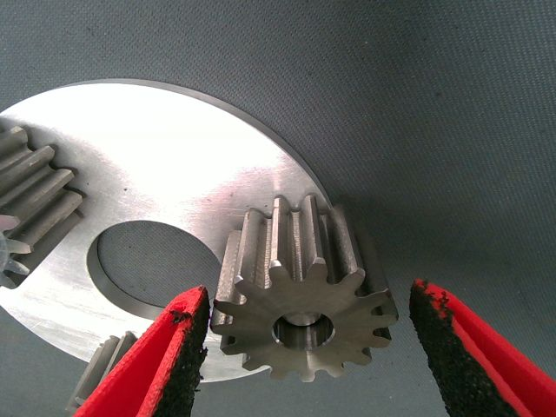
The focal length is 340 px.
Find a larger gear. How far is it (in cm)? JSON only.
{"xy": [304, 304], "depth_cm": 8.0}
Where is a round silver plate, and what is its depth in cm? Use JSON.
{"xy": [167, 154], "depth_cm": 9.9}
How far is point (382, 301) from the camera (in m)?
0.08
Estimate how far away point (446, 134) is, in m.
0.10
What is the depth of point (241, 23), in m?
0.09
